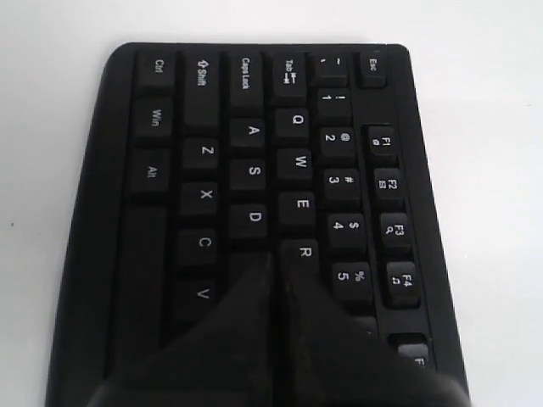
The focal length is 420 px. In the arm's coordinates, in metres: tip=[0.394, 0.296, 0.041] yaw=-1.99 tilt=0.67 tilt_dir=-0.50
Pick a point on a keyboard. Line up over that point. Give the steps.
Keyboard: at (232, 154)
Going straight down, the gripper lands at: (266, 307)
Offset right in the image ≈ -0.015 m
Offset up in the image ≈ 0.061 m
Image right, in the arm's axes = (cos(yaw), sin(yaw)) = (cos(-1.99), sin(-1.99)) = (-0.407, -0.913)
Image up, in the arm's axes = (-sin(yaw), cos(yaw)) = (0.913, -0.407)
Move = offset right · image right + offset up · image up = -0.015 · (-0.407, -0.913) + 0.061 · (0.913, -0.407) = (0.062, -0.011) m
New position = tip + move = (0.394, 0.296) + (0.062, -0.011) = (0.456, 0.285) m
Length of the move = √(0.062² + (-0.011)²) = 0.063 m
Lined up to begin with (within 0.02 m)? 0.063 ≥ 0.02, so no
